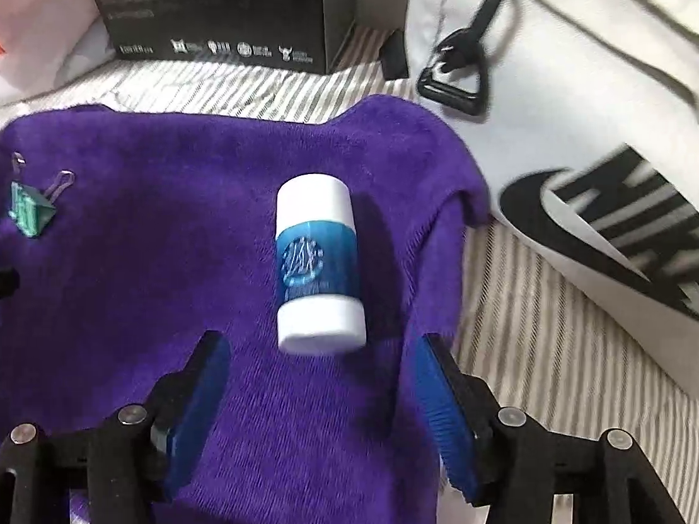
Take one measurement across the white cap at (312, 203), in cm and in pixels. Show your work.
True size ~ 3.4 cm
Edges: (276, 207), (350, 200)
Size in pixels = sqrt((350 - 276)**2 + (207 - 200)**2) = 74 px
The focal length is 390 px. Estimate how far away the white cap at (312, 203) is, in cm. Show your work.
Distance = focal length * true size / size in pixels = 390 * 3.4 / 74 = 17.9 cm
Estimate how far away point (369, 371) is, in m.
0.163
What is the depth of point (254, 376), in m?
0.165
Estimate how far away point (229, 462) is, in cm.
14.5
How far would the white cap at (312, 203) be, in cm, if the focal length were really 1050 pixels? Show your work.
Distance = focal length * true size / size in pixels = 1050 * 3.4 / 74 = 48.2 cm
